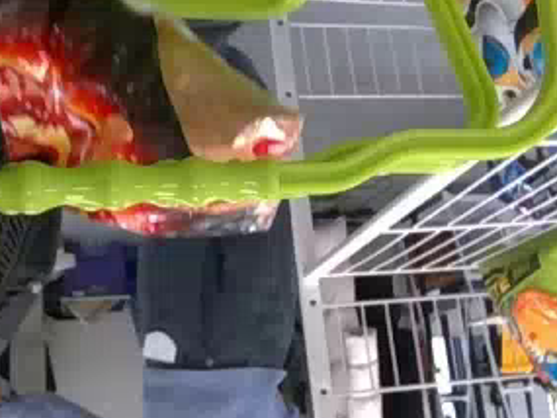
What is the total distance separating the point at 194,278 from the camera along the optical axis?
1.355 meters

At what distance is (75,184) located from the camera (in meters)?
0.157

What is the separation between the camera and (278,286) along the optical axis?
4.466ft

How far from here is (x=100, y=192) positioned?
0.525 feet

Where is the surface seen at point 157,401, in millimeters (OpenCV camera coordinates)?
(-212, 335, 1341)

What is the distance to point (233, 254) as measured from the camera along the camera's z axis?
1.357 metres

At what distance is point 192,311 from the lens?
1346mm

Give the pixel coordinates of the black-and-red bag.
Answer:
[83, 83]

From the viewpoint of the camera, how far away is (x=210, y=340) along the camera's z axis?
1.340 m

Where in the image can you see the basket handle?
(405, 149)

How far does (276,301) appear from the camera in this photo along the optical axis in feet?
4.455
